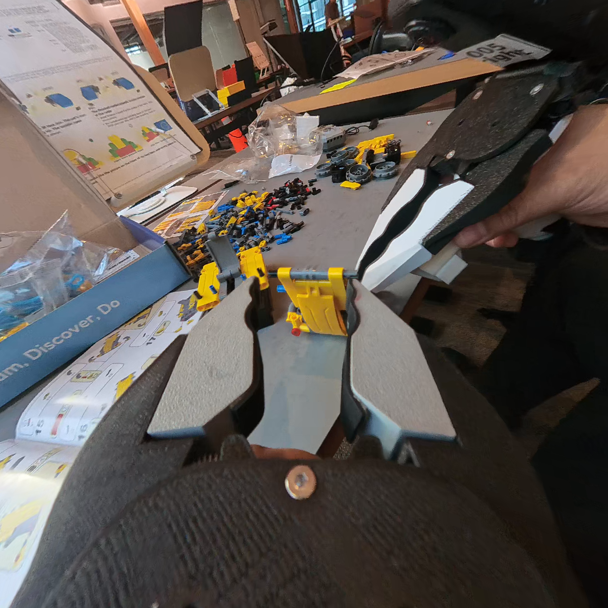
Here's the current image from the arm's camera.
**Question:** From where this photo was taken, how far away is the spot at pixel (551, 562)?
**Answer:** 43mm

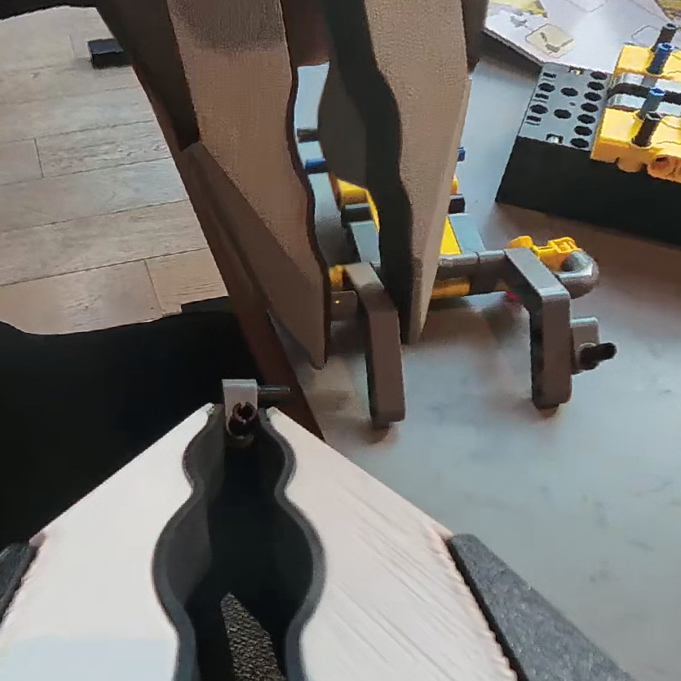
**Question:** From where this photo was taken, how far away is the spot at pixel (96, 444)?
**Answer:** 293mm

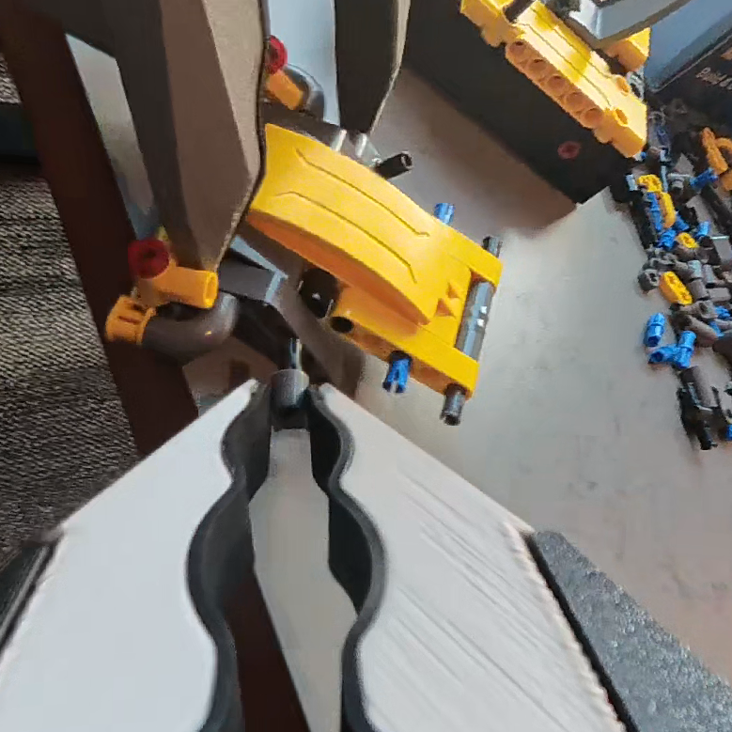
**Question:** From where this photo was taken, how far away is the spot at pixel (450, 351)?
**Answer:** 180mm

